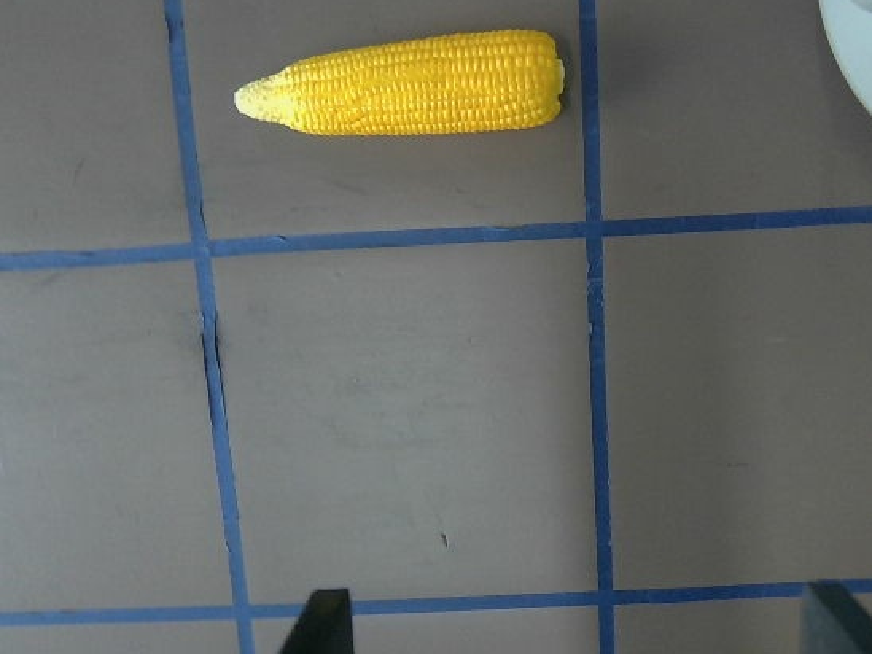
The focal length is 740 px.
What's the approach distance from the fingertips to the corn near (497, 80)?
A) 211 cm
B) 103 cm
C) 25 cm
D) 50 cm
C) 25 cm
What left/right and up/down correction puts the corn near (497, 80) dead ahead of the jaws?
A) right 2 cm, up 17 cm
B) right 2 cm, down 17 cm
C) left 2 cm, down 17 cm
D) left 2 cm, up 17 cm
D) left 2 cm, up 17 cm
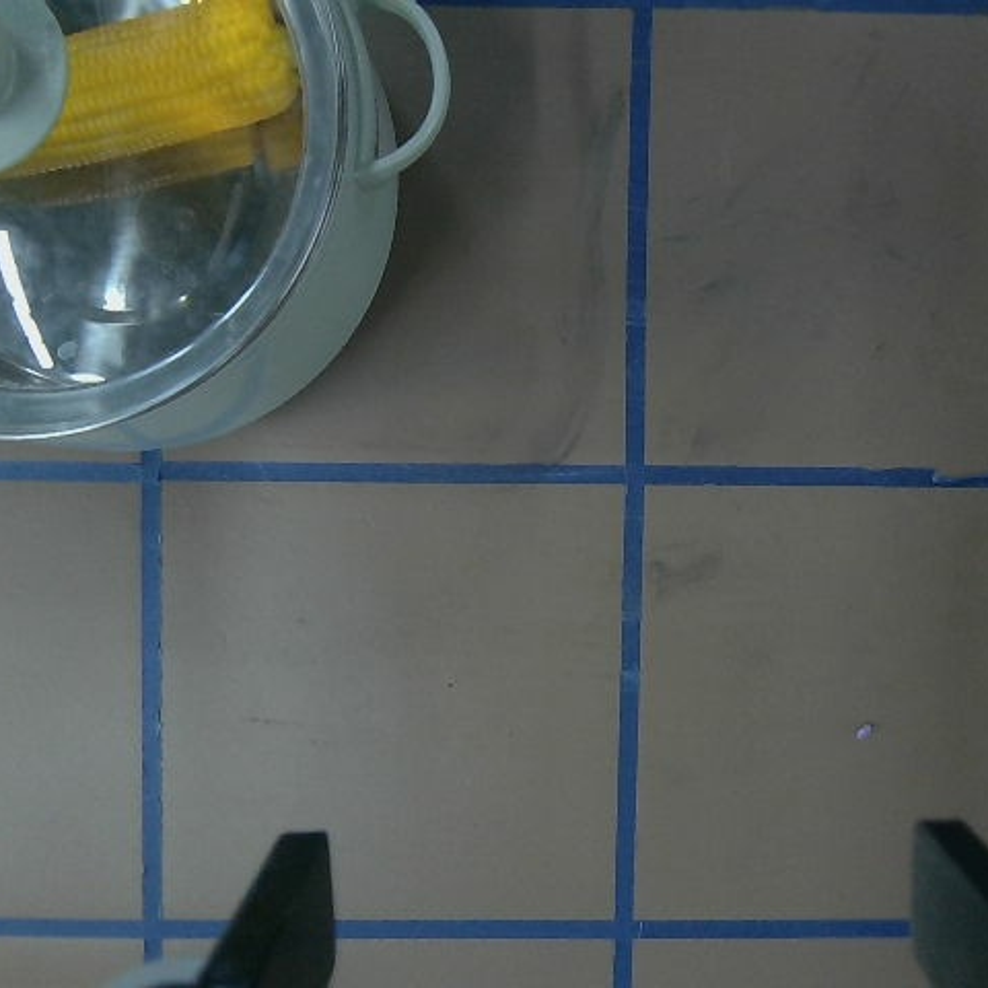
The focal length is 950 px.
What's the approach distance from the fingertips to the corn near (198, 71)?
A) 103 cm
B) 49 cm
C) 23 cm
C) 23 cm
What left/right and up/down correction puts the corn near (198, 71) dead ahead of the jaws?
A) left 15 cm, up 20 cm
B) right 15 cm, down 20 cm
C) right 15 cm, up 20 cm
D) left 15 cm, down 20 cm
A) left 15 cm, up 20 cm
